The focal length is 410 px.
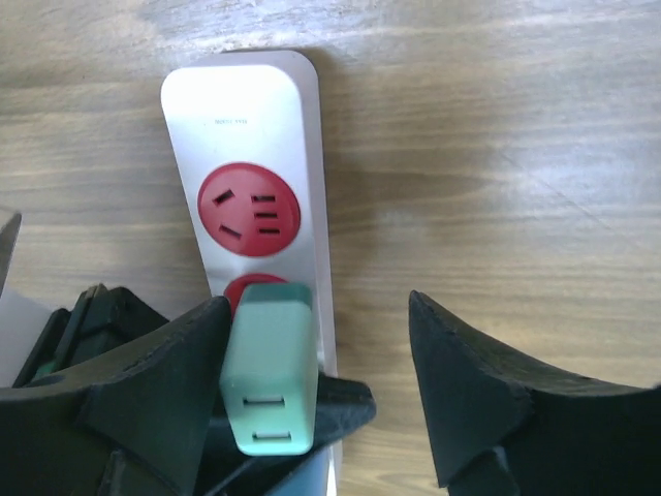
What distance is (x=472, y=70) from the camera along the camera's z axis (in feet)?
0.426

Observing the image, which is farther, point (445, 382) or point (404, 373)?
point (404, 373)

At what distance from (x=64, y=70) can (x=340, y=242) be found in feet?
0.435

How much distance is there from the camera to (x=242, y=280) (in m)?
0.153

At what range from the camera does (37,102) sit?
0.175 m

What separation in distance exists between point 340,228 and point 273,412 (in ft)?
0.255

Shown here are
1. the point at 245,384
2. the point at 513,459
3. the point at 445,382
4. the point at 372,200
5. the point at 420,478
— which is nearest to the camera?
the point at 513,459

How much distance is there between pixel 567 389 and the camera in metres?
0.062

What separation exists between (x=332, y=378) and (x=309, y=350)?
2.02 inches

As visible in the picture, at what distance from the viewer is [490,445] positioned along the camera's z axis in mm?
71

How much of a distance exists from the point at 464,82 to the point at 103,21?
132 millimetres

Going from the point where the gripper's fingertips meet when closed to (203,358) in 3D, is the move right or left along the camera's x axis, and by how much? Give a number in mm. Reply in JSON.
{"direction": "left", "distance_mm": 33}

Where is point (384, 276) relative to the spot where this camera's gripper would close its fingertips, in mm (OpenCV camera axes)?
(28, -8, 32)

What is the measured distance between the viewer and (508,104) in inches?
5.23

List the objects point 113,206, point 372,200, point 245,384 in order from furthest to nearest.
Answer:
1. point 113,206
2. point 372,200
3. point 245,384

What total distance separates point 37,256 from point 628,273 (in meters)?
0.291

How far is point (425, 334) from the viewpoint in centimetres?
11.9

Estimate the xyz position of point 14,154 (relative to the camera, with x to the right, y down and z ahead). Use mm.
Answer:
(-152, -46, 193)

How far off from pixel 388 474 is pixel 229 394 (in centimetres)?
18.4

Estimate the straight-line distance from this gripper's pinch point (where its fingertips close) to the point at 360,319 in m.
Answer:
0.054

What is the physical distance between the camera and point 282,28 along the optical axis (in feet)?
0.447

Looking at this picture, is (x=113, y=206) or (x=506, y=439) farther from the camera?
(x=113, y=206)

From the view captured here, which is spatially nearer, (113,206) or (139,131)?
(139,131)

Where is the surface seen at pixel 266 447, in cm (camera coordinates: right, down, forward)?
(-2.3, 6.8, 14.1)

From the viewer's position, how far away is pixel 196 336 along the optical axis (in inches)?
4.52

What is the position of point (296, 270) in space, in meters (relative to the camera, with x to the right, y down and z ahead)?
(-0.013, 0.007, 0.148)

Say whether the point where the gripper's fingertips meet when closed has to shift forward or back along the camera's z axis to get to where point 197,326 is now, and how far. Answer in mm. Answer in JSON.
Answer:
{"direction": "back", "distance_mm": 33}
